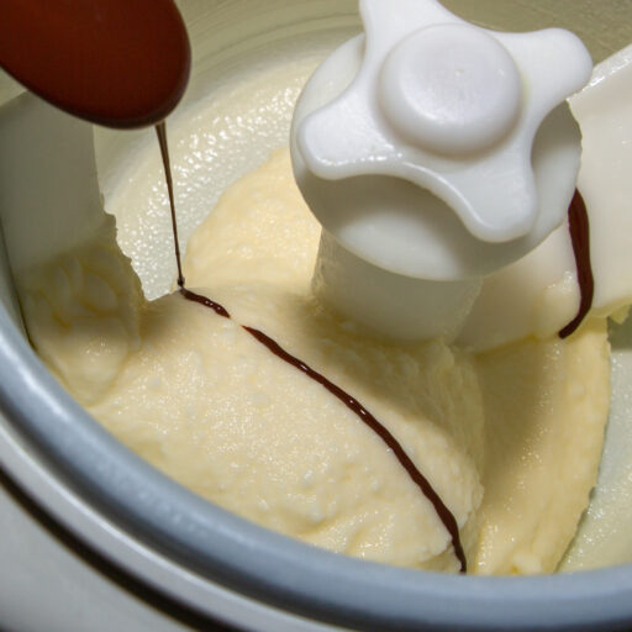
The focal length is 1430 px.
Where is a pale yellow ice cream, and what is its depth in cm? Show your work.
Location: (296, 427)
Edge pixels: (20, 279), (588, 496)
Span in pixels = √((588 − 20)² + (496 − 279)²) = 608 px
Physical span ≈ 13.0 cm
Distance from the camera = focal length × physical span / span in pixels = 1430 × 13.0 / 608 = 30.6 cm
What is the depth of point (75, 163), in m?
0.29
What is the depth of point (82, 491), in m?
0.24
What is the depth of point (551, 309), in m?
0.34
